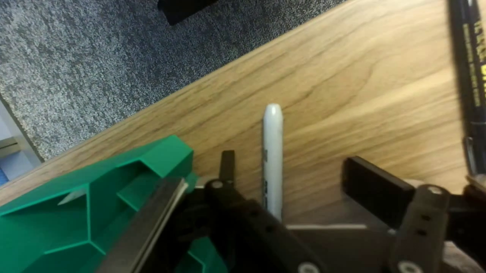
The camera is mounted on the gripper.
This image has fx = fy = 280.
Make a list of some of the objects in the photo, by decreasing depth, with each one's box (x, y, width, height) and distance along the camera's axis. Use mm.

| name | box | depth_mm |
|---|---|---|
| white marker | [263, 104, 20, 117] | 159 |
| black marker | [448, 0, 38, 177] | 136 |

